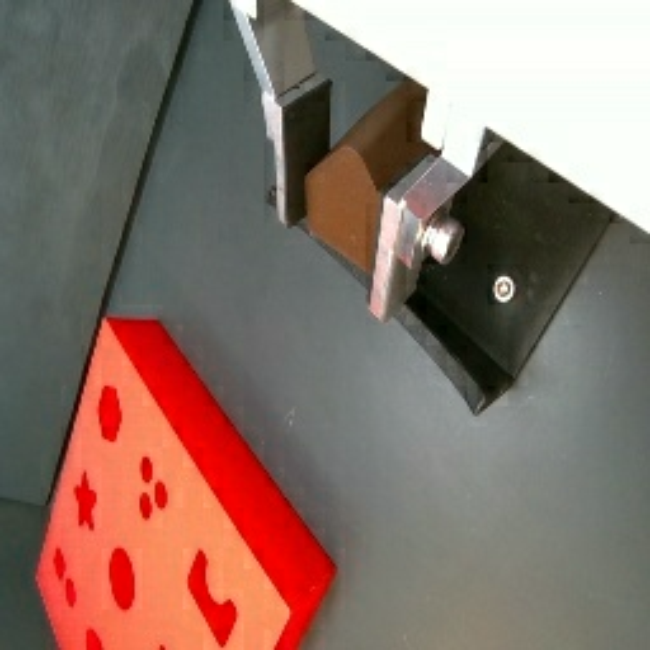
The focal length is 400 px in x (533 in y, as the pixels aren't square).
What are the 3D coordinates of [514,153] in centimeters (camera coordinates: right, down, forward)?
(9.6, -6.4, 19.3)

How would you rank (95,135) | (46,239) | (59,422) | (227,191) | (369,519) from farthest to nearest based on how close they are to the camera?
(59,422), (46,239), (95,135), (227,191), (369,519)

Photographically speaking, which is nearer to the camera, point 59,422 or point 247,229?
point 247,229

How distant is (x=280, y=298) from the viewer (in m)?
0.283

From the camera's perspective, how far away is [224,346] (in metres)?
0.314

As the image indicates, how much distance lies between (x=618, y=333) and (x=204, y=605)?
0.857ft

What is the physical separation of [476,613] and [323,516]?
0.322 feet

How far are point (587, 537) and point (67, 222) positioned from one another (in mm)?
434

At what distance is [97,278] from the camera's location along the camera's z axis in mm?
395

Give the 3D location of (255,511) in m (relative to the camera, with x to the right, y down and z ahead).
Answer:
(-0.040, 0.089, 0.255)

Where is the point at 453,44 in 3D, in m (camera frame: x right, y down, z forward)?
(0.025, -0.039, 0.072)

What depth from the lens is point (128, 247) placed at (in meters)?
0.391

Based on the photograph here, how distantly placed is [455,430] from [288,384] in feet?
0.379

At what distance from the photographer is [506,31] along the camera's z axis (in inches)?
2.54

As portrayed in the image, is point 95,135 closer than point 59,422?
Yes

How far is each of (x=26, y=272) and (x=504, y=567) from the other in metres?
0.439

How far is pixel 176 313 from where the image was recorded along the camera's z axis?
0.347 m

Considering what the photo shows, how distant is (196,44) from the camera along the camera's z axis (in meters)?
0.336

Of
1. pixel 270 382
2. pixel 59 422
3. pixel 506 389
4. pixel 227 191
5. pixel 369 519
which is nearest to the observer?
pixel 506 389

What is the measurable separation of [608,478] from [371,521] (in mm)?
123

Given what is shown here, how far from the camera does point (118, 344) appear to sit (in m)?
0.310

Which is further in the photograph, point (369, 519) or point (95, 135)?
point (95, 135)

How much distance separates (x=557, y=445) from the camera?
7.42 inches
